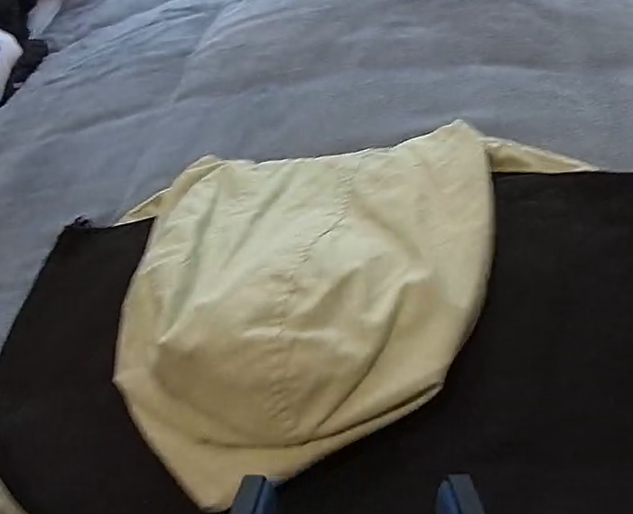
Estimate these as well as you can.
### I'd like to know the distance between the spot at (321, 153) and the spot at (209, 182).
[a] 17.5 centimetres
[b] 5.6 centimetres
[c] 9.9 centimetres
c

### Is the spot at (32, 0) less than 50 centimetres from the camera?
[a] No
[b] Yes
a

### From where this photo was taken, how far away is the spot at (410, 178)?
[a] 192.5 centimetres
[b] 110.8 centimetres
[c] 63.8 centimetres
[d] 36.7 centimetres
d

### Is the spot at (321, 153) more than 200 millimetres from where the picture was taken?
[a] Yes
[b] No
a

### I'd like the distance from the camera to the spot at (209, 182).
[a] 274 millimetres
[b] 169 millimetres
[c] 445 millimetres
c

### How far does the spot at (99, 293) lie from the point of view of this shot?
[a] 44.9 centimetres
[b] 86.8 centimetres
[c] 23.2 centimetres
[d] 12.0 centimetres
a

